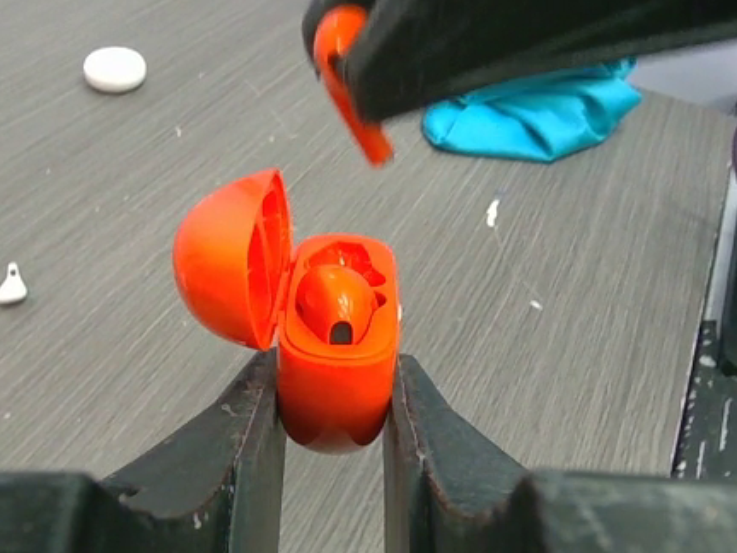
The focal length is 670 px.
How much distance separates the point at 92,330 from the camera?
0.365 meters

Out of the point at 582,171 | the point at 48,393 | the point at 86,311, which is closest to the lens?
the point at 48,393

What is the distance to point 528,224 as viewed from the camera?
1.587 ft

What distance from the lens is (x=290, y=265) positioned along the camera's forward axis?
0.400 ft

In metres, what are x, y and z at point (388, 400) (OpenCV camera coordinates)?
(0.003, 0.021, 0.114)

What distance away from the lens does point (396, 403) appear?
11.2cm

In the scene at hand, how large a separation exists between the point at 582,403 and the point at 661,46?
279mm

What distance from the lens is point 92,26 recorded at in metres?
0.622

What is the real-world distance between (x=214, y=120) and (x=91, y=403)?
0.906ft

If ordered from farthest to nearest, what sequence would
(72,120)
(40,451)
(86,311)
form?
(72,120)
(86,311)
(40,451)

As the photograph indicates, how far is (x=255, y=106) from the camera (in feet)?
1.818

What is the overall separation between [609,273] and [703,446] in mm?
133

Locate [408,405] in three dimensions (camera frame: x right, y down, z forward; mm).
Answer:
(6, 21, 109)

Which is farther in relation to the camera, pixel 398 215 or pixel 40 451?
pixel 398 215

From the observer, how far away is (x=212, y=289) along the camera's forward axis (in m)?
0.104

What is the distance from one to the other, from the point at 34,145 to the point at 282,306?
44.3 centimetres

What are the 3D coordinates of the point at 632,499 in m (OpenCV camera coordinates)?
(0.013, 0.011, 0.034)

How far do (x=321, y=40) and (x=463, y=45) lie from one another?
2.6cm

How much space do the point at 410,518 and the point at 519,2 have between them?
0.285 ft

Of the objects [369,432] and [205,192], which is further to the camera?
[205,192]

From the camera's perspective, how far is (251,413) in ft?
0.338

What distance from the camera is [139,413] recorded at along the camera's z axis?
0.331 m

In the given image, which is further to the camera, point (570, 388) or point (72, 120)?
point (72, 120)
